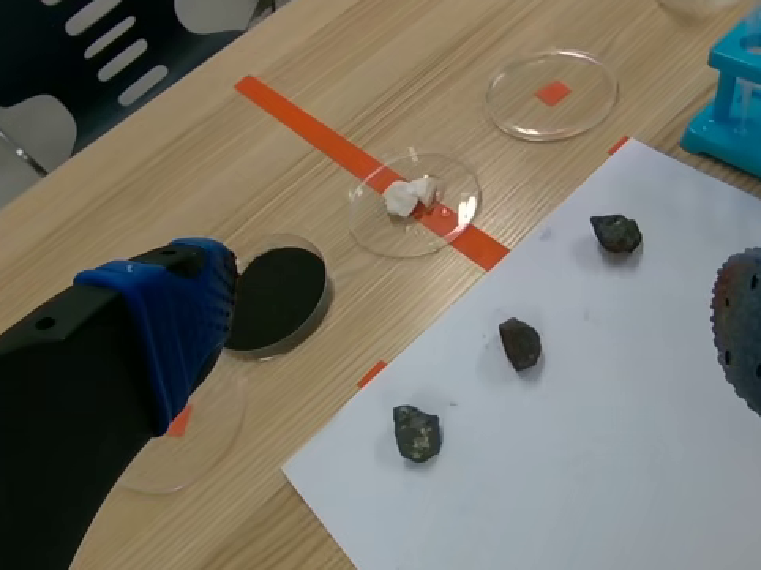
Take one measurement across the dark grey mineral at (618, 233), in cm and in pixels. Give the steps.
Physical size: about 2.5 cm
Endpoints: (596, 236), (640, 231)
Apparent size = sqrt((640 - 596)^2 + (236 - 231)^2) = 44 px
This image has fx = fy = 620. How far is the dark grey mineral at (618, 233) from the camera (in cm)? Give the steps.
Depth = focal length * physical size / apparent size = 620 * 2.5 / 44 = 35.2 cm
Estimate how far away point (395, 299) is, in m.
0.374
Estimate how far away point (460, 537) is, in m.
0.286
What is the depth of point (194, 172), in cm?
49.5
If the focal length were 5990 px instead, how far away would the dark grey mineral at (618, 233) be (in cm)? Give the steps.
Depth = focal length * physical size / apparent size = 5990 * 2.5 / 44 = 340.3 cm
